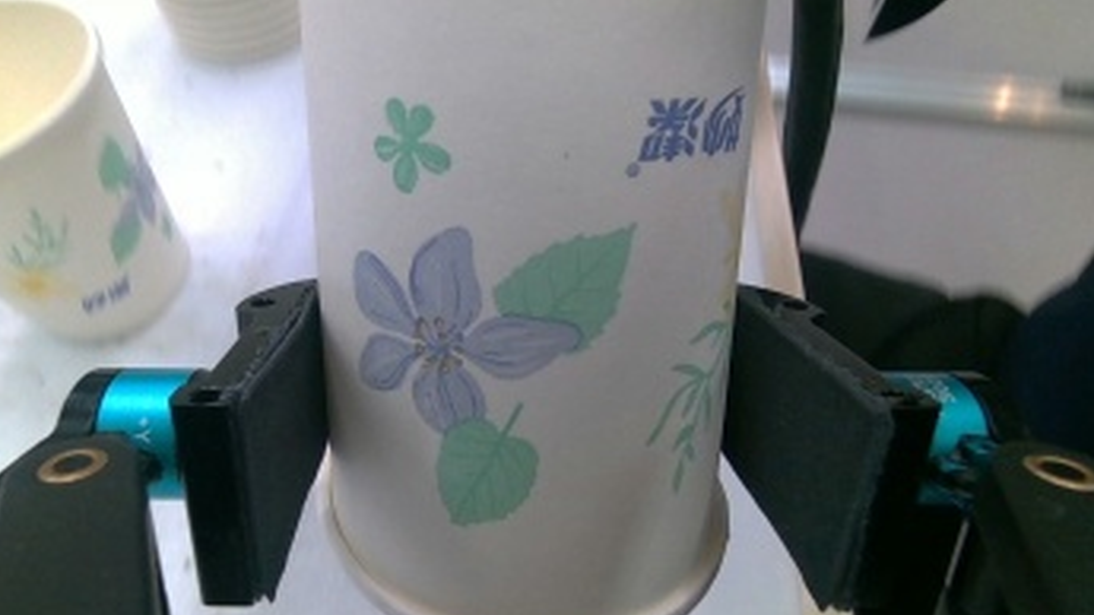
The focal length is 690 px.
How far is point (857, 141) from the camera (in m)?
1.05
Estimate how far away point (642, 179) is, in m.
0.07
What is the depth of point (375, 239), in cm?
7.6
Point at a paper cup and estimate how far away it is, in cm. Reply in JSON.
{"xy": [531, 71], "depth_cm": 6.4}
